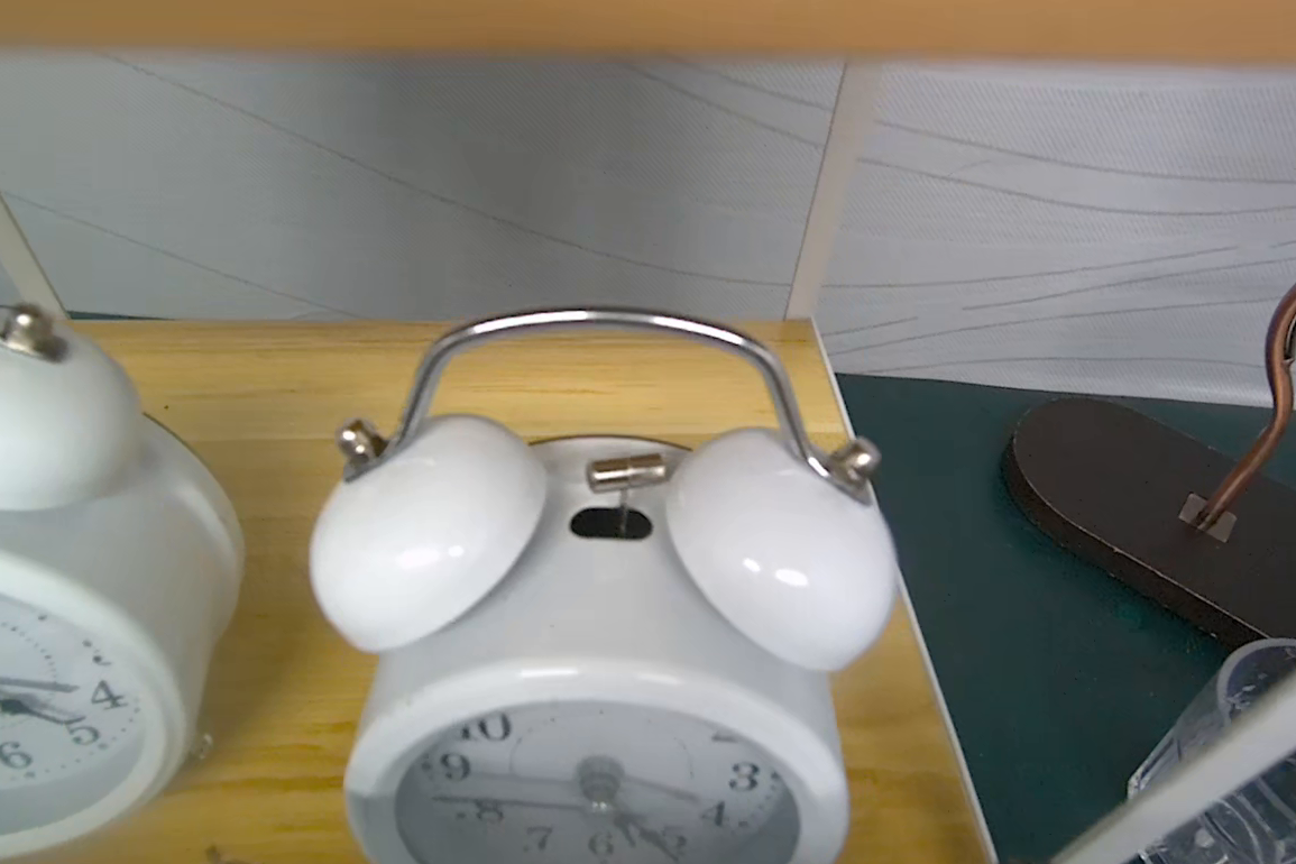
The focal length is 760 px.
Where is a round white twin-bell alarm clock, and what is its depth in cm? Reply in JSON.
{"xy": [606, 603], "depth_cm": 10.3}
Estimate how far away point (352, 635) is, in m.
0.102
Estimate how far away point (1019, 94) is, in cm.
41.5
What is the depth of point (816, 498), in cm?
10.2
